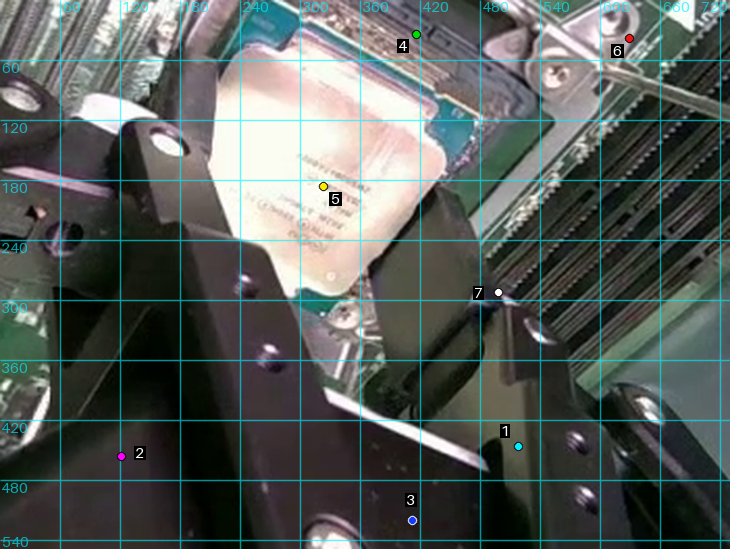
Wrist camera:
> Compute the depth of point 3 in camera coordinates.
8.1 centimeters
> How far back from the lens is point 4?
15.5 centimeters
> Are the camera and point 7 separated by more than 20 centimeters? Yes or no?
no
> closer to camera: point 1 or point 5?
point 1
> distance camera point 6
15.9 centimeters
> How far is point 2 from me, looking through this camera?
6.7 centimeters
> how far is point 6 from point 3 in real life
11.2 centimeters
